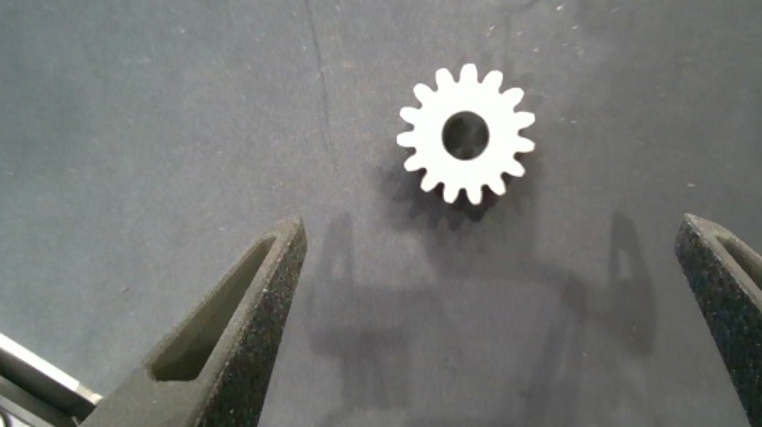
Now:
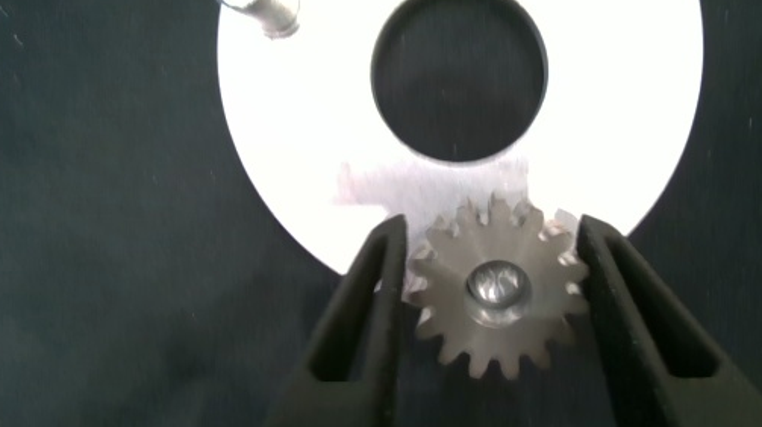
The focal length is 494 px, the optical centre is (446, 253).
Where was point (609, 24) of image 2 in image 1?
out of view
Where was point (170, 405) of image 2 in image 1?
out of view
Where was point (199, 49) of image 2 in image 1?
out of view
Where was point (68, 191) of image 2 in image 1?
out of view
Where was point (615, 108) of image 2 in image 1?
out of view
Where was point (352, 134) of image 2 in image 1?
out of view
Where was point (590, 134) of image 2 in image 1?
out of view
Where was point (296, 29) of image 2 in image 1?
out of view
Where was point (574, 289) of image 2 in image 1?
on the gripper
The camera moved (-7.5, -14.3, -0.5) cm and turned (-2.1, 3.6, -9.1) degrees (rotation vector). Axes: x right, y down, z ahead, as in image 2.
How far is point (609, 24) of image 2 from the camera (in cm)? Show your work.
Same point in image 1: out of view, so can't triangulate
Depth by eye ≈ 13.5 cm
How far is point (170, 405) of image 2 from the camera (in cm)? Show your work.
Same point in image 1: out of view, so can't triangulate
Depth by eye ≈ 17.3 cm
